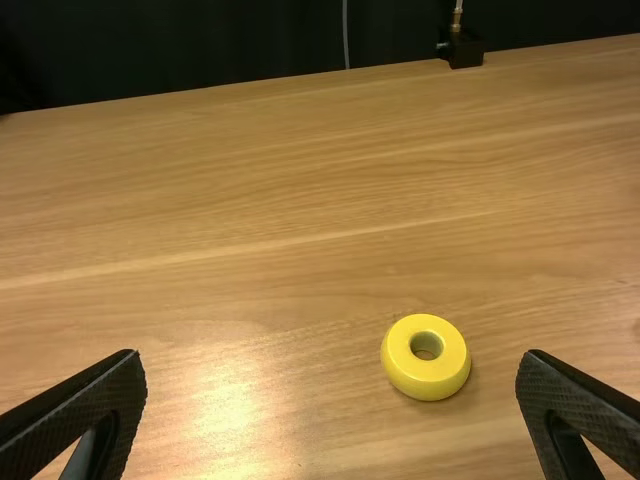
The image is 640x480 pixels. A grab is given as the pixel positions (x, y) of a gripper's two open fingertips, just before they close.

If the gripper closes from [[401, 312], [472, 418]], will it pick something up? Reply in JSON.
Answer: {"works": true}

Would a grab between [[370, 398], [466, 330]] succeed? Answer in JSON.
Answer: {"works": true}

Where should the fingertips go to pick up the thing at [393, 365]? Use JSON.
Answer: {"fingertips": [[364, 348], [487, 381]]}

